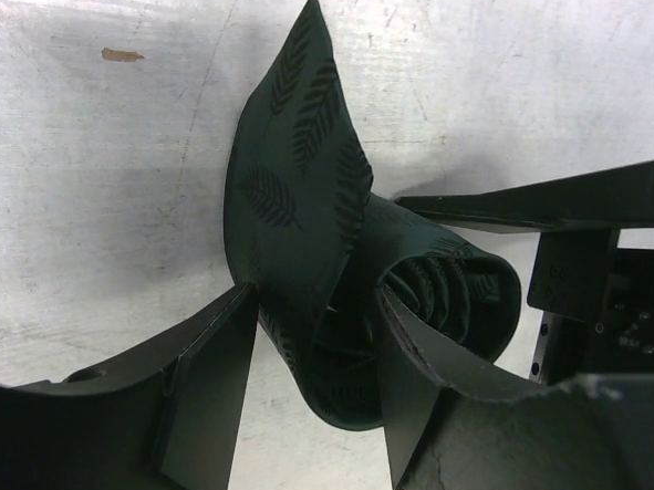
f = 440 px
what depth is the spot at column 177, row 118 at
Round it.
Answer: 16 centimeters
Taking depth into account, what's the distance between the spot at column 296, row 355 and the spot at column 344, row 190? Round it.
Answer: 5 centimeters
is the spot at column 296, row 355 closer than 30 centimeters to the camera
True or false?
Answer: true
